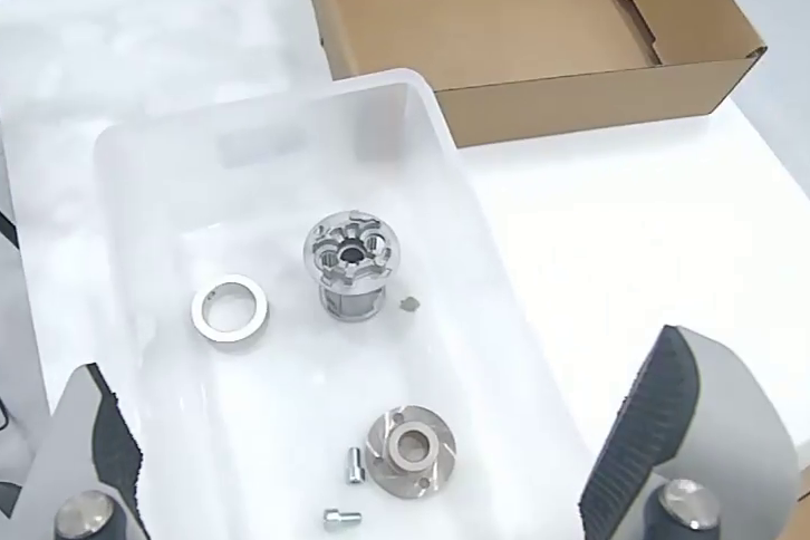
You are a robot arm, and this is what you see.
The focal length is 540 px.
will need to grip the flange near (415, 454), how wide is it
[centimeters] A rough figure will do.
6 cm
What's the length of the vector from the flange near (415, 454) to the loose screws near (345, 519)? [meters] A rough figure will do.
0.05 m
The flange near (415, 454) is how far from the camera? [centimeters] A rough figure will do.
32 cm
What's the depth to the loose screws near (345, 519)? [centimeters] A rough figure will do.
31 cm
